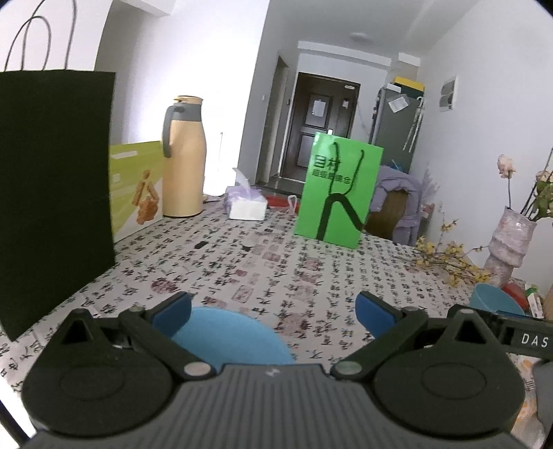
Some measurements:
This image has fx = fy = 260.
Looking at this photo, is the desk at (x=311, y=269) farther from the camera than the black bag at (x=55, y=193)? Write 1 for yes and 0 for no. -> 1
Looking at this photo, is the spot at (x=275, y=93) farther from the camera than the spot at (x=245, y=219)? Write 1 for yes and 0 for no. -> 1
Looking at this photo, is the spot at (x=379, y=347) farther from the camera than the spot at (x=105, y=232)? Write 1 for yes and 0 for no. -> 0
